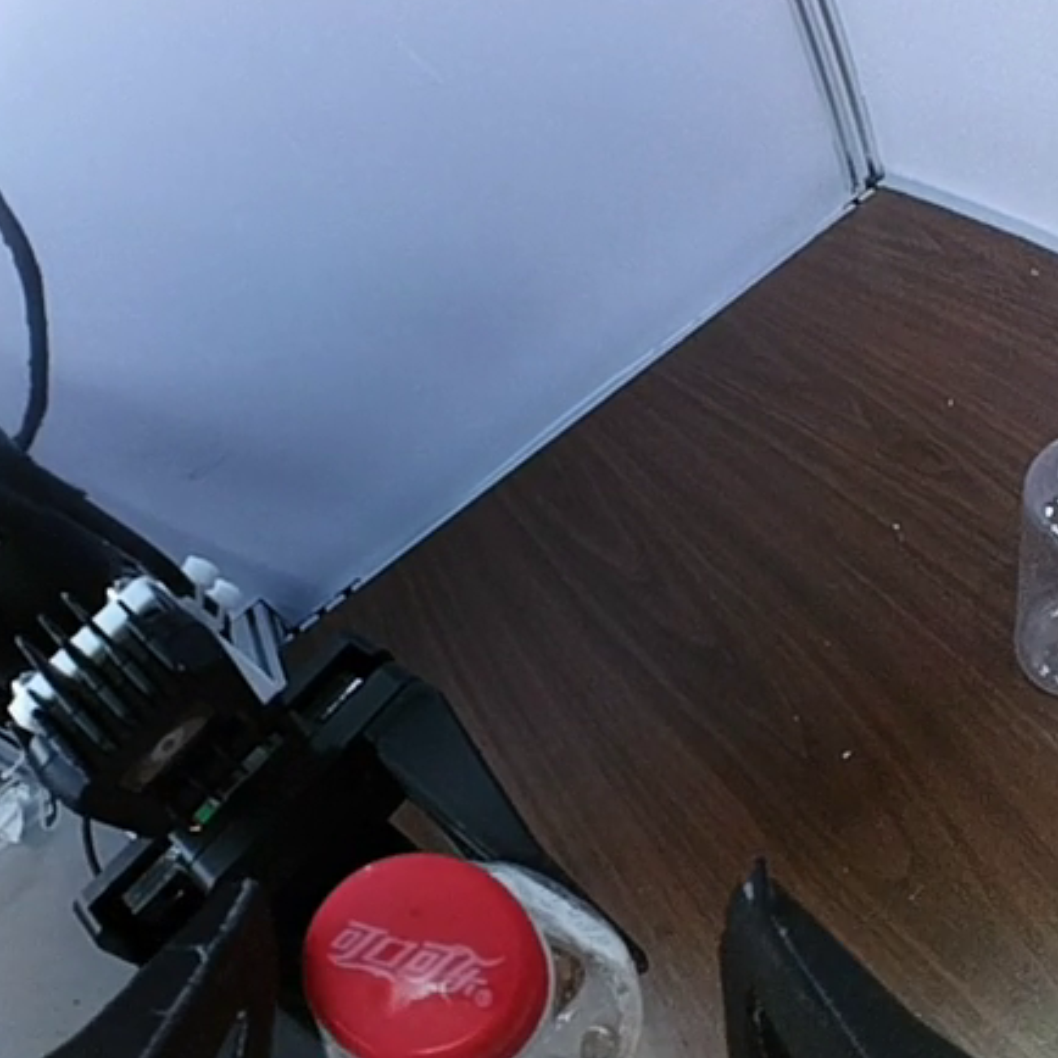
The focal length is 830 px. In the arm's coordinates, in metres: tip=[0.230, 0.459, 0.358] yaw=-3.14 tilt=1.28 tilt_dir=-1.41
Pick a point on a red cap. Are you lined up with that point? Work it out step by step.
Red cap: at (427, 966)
Going straight down, the gripper lands at: (498, 930)
Offset right in the picture ≈ -0.006 m
Offset up in the picture ≈ -0.006 m
Picture right, in the arm's axes = (cos(yaw), sin(yaw)) = (cos(-3.14), sin(-3.14)) = (-1.000, -0.002)
Picture up, in the arm's axes = (-sin(yaw), cos(yaw)) = (0.002, -1.000)
Move = offset right × picture right + offset up × picture up = -0.006 × (-1.000, -0.002) + (-0.006) × (0.002, -1.000) = (0.006, 0.006) m
Goal = tip + move = (0.230, 0.459) + (0.006, 0.006) = (0.236, 0.465) m
Length of the move = √(0.006² + 0.006²) = 0.008 m
Lined up (within 0.02 m)? 0.008 < 0.02, so yes
